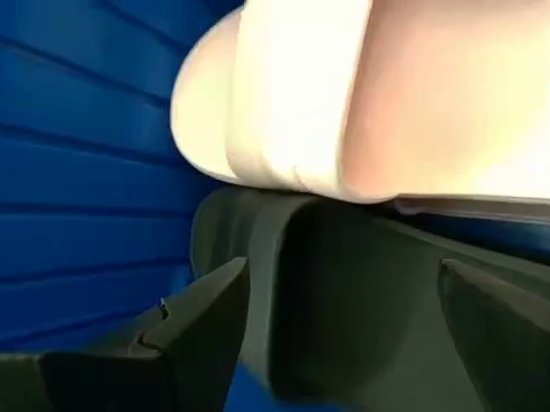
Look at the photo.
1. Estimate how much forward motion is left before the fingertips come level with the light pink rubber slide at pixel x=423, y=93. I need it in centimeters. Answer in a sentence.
To be level with the light pink rubber slide at pixel x=423, y=93, the gripper must still advance 5.0cm.
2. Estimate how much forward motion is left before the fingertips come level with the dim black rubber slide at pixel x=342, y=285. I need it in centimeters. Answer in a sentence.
To be level with the dim black rubber slide at pixel x=342, y=285, the gripper must still advance 8.7cm.
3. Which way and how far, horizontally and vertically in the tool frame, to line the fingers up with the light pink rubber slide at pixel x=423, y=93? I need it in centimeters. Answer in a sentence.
The alignment correction needed for the light pink rubber slide at pixel x=423, y=93 in the tool frame is 3.2cm right and 4.9cm up.
